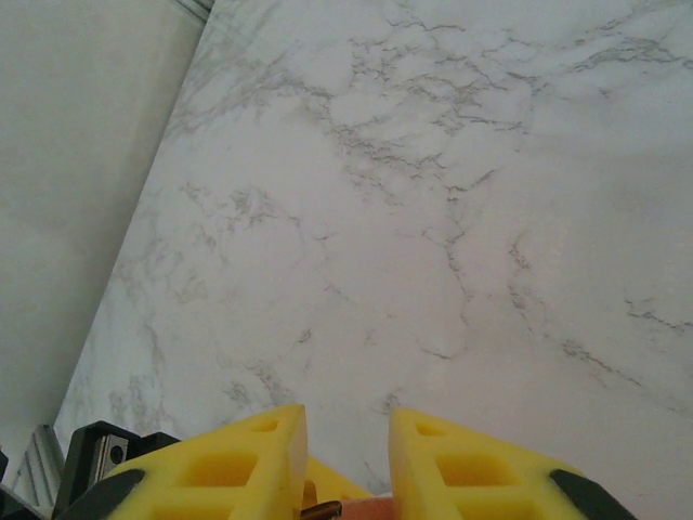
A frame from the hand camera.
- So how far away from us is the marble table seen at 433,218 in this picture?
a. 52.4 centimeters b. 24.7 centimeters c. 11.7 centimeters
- b.
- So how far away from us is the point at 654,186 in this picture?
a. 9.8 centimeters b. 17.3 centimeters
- b.
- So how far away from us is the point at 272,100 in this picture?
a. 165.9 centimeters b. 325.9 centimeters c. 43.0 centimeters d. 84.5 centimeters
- c.
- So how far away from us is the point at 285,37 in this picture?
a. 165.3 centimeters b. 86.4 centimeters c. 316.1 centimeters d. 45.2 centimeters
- d.
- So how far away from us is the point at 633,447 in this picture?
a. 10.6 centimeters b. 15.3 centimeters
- b.
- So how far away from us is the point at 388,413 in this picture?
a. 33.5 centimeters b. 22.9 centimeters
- b.
